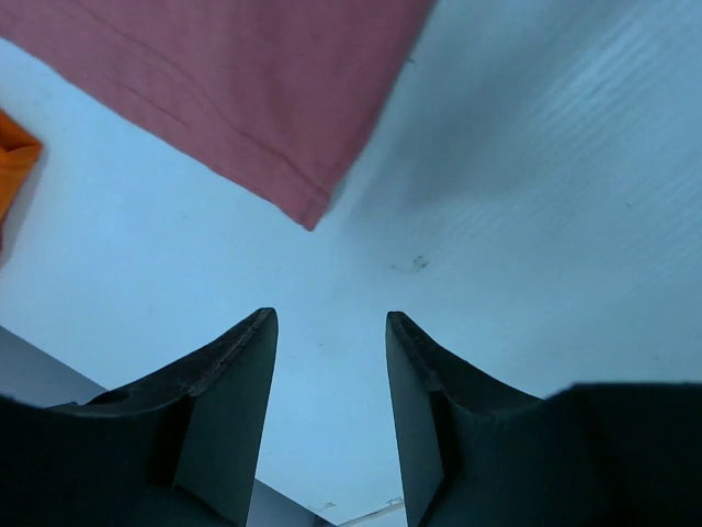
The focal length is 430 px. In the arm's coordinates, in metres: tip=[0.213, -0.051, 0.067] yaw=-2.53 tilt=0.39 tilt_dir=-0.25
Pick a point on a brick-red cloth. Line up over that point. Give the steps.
Brick-red cloth: pixel (269, 90)
Spot straight below the gripper: (367, 240)
Offset right in the image ≈ -0.038 m
Offset up in the image ≈ 0.063 m
Image right, in the arm's axes = (cos(yaw), sin(yaw)) = (cos(-2.53), sin(-2.53)) = (-0.819, -0.574)
Image up, in the arm's axes = (-sin(yaw), cos(yaw)) = (0.574, -0.819)
Move = offset right × image right + offset up × image up = -0.038 × (-0.819, -0.574) + 0.063 × (0.574, -0.819) = (0.067, -0.030) m
Goal = tip + move = (0.213, -0.051) + (0.067, -0.030) = (0.280, -0.081) m
Length of the move = √(0.067² + (-0.030)²) = 0.073 m
Lined up already (within 0.02 m)? 0.073 ≥ 0.02, so no
